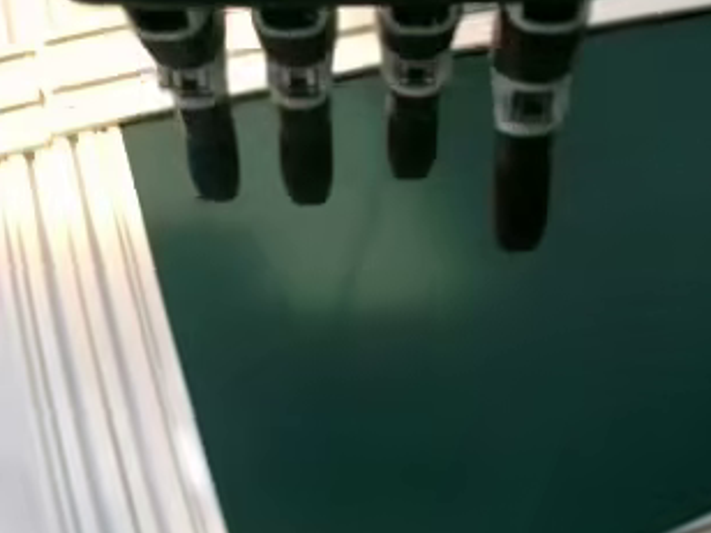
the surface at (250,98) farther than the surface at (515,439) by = 10 centimetres.
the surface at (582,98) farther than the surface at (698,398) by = 12 centimetres.
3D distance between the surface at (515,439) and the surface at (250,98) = 36 centimetres.
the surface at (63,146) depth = 70 centimetres.
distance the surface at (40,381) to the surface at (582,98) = 53 centimetres.
